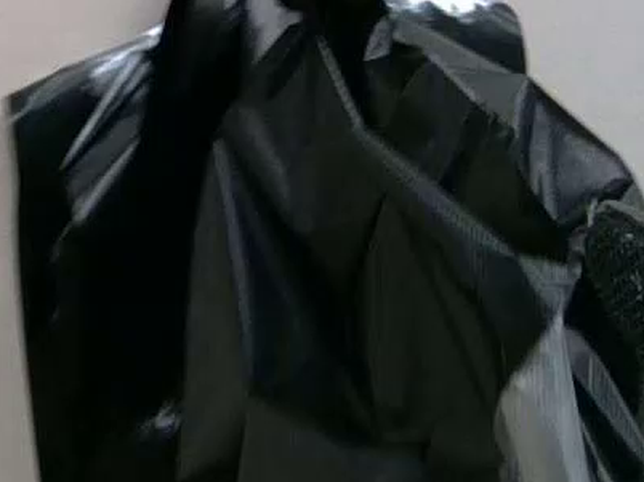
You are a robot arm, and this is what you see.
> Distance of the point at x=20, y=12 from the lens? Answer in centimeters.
I'd estimate 38.4 cm.
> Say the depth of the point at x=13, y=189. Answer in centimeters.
Estimated at 38.9 cm.
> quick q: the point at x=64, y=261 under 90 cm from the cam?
Yes
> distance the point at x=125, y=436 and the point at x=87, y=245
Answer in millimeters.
About 80 mm, straight-line.
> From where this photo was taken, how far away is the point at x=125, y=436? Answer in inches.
Estimated at 16.2 in.
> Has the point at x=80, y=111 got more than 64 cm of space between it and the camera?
No
